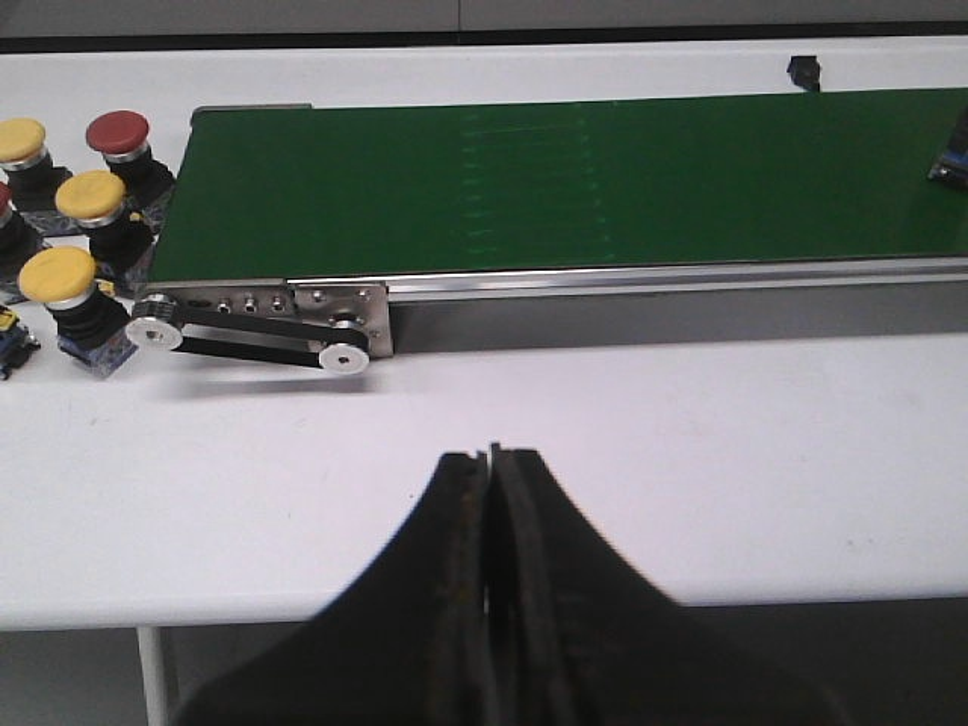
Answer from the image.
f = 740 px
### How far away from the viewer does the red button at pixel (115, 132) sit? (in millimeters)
roughly 467 mm

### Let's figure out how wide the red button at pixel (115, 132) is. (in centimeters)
roughly 3.7 cm

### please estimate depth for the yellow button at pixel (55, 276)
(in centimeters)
roughly 39.6 cm

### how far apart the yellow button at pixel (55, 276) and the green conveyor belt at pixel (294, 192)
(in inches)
roughly 5.3 in

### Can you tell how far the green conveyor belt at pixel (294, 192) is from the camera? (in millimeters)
roughly 441 mm

